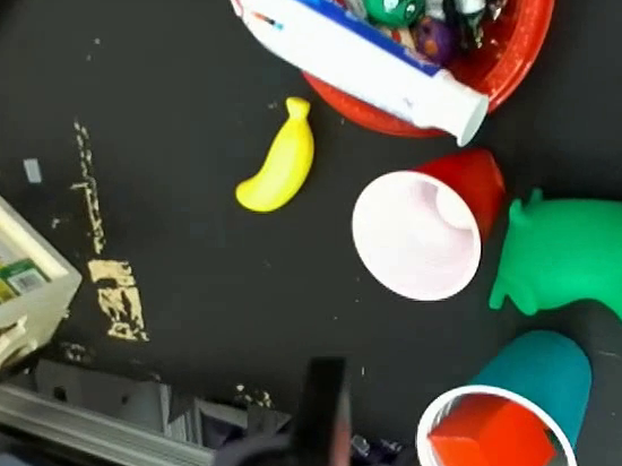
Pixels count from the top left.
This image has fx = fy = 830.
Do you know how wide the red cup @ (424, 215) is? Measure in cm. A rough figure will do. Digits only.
9
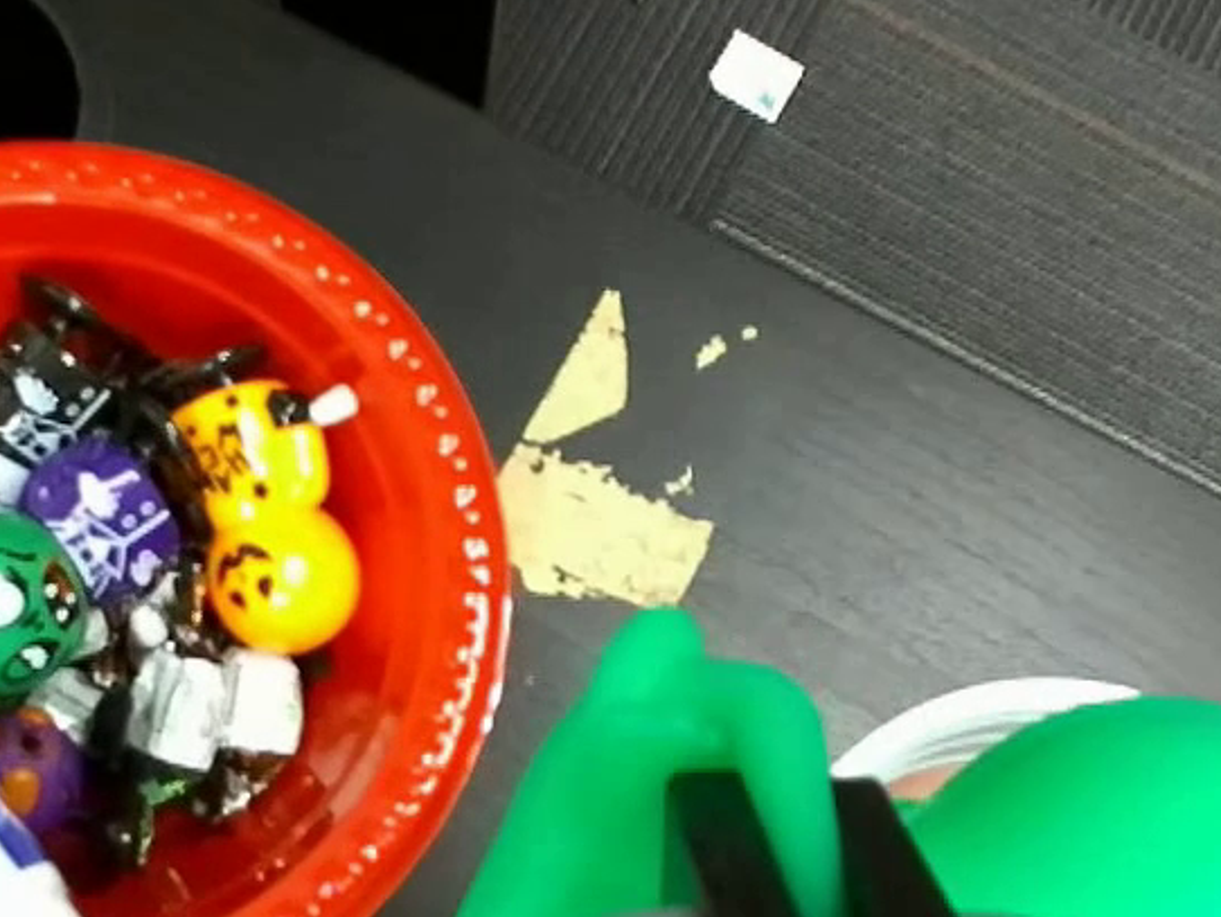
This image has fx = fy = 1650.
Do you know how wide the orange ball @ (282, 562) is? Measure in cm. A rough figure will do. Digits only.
3
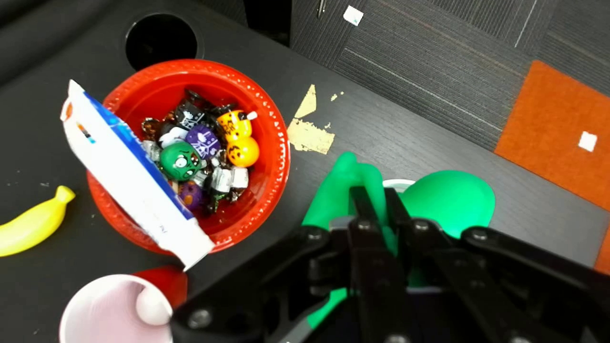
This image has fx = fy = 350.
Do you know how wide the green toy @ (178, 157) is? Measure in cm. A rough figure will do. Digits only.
3
